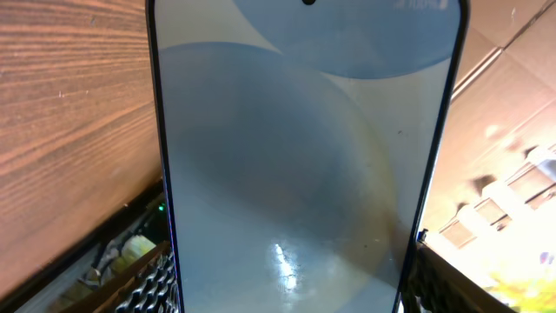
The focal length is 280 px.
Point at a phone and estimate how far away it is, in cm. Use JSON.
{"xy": [304, 83], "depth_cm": 7.4}
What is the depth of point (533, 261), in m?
0.90
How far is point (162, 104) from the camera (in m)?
0.08
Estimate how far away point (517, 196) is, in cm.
83.0
